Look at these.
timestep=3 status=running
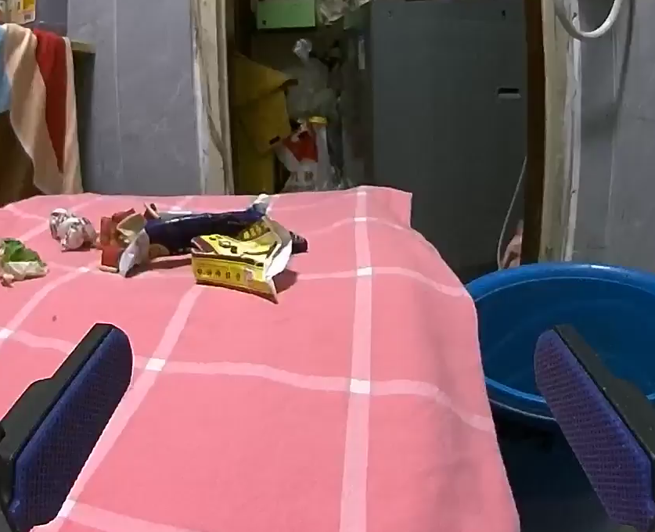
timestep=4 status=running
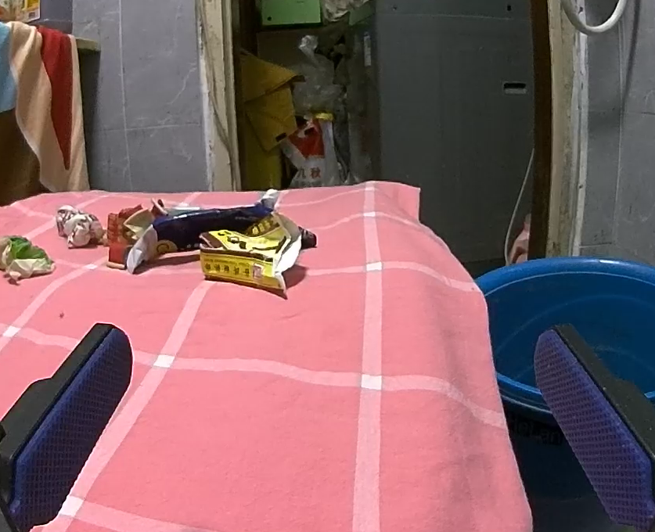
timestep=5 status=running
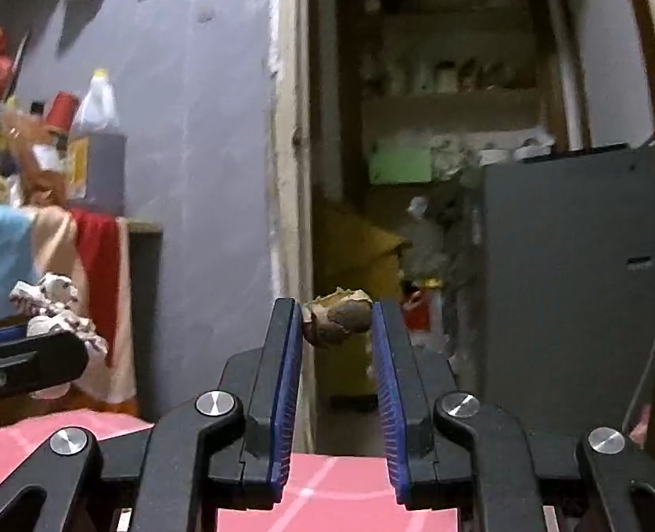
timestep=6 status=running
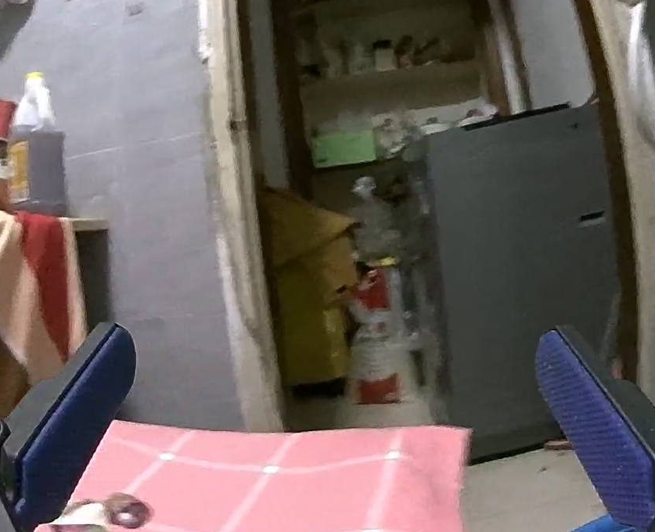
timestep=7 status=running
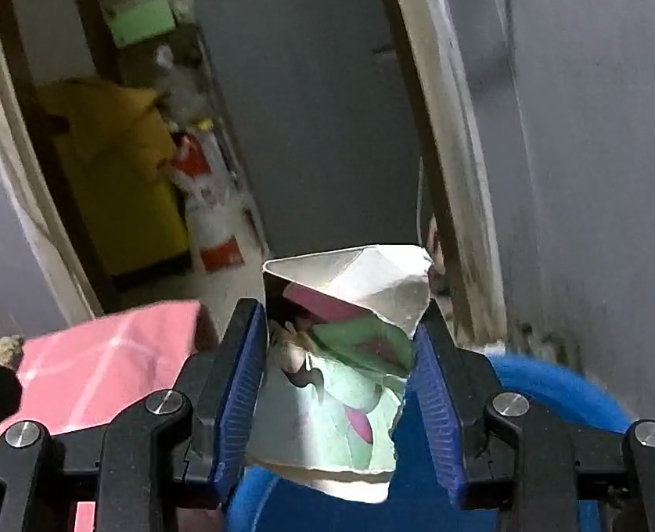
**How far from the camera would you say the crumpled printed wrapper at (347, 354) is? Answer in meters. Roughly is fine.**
0.12

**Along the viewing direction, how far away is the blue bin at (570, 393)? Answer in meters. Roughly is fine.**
0.30

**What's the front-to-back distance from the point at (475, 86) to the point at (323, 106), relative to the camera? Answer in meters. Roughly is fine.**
0.33

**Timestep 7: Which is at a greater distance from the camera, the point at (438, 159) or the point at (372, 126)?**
point at (372, 126)

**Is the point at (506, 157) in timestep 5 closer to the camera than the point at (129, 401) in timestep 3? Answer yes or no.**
No.

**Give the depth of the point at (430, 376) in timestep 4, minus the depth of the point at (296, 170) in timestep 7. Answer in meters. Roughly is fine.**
-0.87

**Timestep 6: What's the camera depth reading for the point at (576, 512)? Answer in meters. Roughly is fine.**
0.85

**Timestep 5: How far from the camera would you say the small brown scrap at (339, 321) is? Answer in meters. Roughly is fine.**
0.13

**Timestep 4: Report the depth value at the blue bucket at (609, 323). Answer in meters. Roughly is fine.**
0.49

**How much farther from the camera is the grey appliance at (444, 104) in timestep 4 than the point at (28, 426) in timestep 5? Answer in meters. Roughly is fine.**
0.78

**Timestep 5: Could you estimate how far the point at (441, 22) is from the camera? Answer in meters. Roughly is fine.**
1.90

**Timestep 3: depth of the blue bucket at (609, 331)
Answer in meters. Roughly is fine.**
0.49

